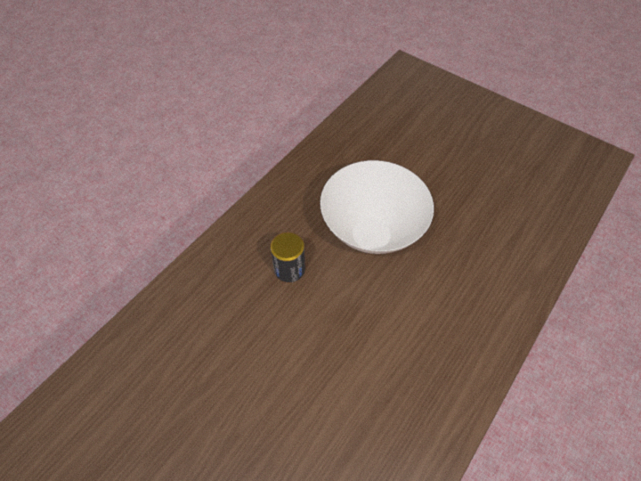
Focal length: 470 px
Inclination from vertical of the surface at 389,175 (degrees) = 27
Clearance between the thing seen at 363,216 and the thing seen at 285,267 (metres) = 0.06
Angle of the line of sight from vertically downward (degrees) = 33
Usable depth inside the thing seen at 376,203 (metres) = 0.13
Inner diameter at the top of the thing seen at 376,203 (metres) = 0.25
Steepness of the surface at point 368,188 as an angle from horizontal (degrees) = 57
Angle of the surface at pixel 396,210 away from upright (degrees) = 36
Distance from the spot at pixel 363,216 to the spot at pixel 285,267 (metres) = 0.27
